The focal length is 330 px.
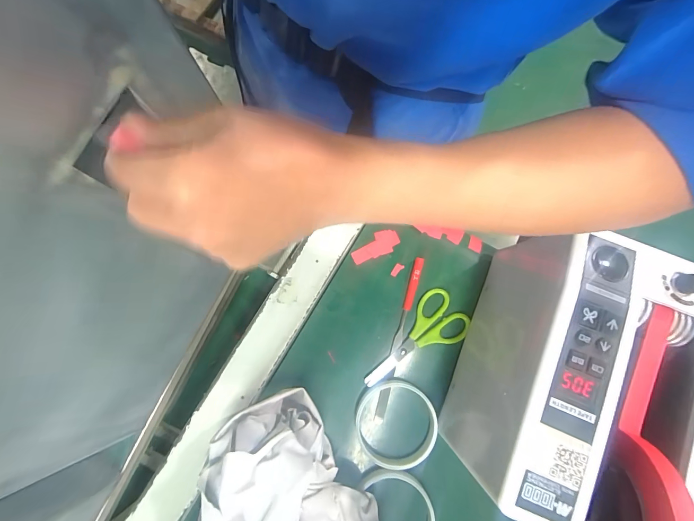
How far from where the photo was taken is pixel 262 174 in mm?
129

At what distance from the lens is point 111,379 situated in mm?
266

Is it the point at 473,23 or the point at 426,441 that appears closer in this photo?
the point at 473,23

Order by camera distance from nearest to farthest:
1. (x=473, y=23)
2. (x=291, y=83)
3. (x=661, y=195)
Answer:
(x=661, y=195) → (x=473, y=23) → (x=291, y=83)

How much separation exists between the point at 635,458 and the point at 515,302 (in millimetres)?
127

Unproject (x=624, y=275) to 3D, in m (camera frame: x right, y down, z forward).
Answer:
(0.197, 0.010, 0.232)

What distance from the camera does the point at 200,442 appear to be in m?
0.342

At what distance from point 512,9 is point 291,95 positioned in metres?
0.202

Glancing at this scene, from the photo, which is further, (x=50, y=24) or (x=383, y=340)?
(x=383, y=340)

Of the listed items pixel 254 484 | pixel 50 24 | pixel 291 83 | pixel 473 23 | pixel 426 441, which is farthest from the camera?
pixel 426 441

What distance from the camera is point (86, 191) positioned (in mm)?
173

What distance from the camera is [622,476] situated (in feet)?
0.696

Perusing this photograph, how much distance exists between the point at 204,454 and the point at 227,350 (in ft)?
0.432

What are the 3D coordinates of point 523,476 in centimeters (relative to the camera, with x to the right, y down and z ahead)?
(11.3, 13.8, 21.1)

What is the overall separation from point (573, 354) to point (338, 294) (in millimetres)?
228

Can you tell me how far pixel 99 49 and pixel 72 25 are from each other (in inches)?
0.53

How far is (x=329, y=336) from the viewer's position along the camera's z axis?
371 millimetres

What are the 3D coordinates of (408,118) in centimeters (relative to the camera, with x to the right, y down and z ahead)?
(5.8, -13.3, 30.9)

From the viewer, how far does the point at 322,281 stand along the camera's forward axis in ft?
1.221

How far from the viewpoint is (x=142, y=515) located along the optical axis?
329 millimetres

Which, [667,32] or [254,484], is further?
[254,484]

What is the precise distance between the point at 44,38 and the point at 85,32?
16mm

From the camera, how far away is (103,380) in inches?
10.12
